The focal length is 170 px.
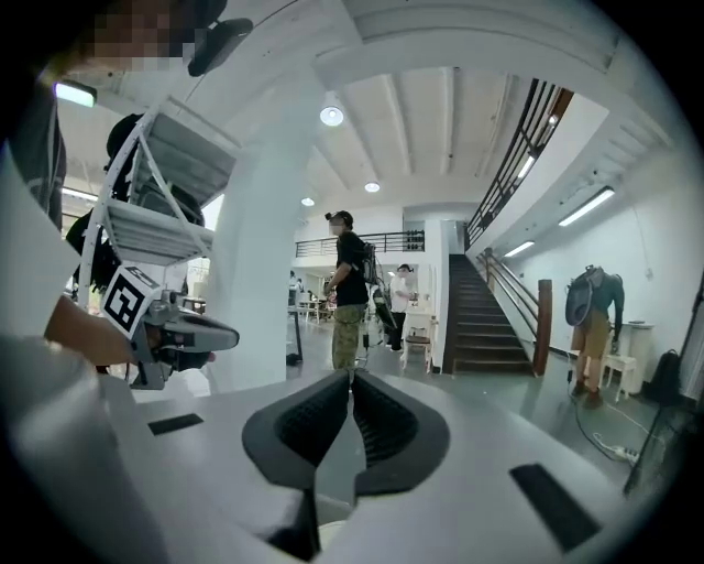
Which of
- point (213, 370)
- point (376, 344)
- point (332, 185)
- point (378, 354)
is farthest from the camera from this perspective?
point (332, 185)

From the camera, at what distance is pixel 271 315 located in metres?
0.572

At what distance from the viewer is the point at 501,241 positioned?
9.468ft

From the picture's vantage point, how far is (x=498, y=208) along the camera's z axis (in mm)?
2885

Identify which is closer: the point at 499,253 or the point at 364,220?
the point at 499,253

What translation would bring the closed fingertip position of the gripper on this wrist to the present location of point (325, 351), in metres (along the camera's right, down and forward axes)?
(-0.495, 1.083, 2.517)

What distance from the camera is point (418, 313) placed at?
2.340 meters

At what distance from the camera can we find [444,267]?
1.918 meters

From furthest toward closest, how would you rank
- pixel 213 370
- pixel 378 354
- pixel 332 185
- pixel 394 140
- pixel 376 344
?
pixel 332 185, pixel 394 140, pixel 376 344, pixel 378 354, pixel 213 370

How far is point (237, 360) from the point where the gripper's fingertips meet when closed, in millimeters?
543

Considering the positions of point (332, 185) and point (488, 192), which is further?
point (332, 185)

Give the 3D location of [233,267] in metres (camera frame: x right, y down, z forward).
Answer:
(-0.365, -0.051, 0.430)

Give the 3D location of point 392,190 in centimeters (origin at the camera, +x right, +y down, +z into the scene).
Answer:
(144.6, -366.9, 585.0)

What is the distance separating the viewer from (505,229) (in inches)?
93.54

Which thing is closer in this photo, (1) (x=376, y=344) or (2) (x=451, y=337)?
(2) (x=451, y=337)

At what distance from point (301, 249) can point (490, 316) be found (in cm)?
685.5

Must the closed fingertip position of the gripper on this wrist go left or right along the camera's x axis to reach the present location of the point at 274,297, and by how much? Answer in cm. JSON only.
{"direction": "left", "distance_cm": 29.6}

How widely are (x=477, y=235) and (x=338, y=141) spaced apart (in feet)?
16.597

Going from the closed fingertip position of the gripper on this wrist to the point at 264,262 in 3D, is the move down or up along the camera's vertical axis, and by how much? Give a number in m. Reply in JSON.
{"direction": "up", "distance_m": 0.128}

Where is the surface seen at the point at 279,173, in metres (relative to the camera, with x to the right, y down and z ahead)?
(-0.295, -0.434, 0.544)

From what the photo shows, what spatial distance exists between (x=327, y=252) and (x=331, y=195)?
2.585 meters

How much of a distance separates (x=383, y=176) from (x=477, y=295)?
547.7 centimetres

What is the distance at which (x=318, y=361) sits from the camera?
2.160m

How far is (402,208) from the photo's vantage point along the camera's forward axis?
578.7 centimetres

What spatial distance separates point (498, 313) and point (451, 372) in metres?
1.700

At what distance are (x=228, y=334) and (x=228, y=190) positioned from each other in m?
0.616

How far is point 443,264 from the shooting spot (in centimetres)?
192.2
